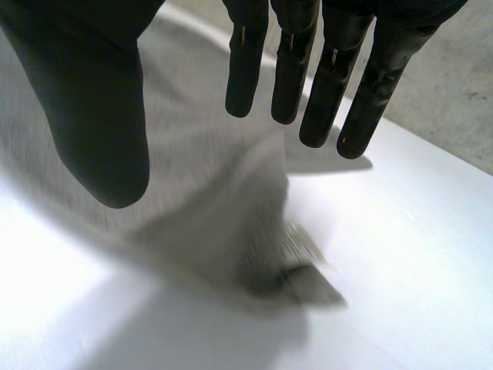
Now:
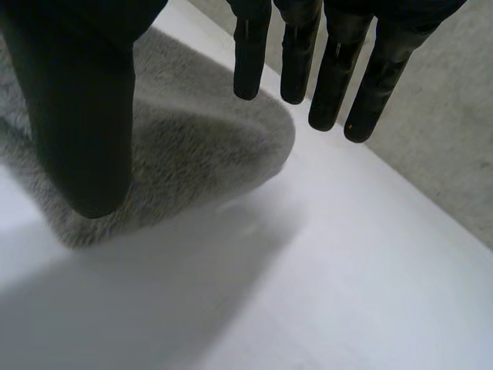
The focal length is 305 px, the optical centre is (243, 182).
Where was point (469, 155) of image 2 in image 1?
[455, 88]
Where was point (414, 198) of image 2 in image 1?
[406, 142]
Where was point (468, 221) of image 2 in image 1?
[466, 153]
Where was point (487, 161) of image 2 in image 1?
[473, 91]
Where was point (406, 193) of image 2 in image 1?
[398, 139]
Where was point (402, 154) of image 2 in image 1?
[390, 101]
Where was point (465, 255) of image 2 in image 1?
[461, 186]
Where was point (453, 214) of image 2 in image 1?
[450, 149]
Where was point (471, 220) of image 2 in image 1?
[468, 151]
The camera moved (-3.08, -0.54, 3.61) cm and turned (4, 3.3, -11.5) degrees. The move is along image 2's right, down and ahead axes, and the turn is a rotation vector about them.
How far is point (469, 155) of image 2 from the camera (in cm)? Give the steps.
Same point in image 1: (455, 88)
Lens distortion: small
Corrected for the turn = (455, 88) rotated by (-4, -3.3, 11.5) degrees = (439, 154)
Shift in x = 439 - 469 = -30 px
Pixels from centre = 439 - 243 = 196 px
Depth = (focal length * move right - pixels from centre * move ahead) / shift = (305 * (-3.08) - 196 * 3.61) / (-30) = (-939.4 - 707.56) / (-30) = -1646.96 / (-30) = 54.9 cm
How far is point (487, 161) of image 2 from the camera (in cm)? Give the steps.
Same point in image 1: (473, 91)
Lens distortion: small
Corrected for the turn = (473, 91) rotated by (-4, -3.3, 11.5) degrees = (455, 160)
Shift in x = 455 - 487 = -32 px
Pixels from centre = 455 - 243 = 212 px
Depth = (focal length * move right - pixels from centre * move ahead) / shift = (305 * (-3.08) - 212 * 3.61) / (-32) = (-939.4 - 765.32) / (-32) = -1704.72 / (-32) = 53.3 cm
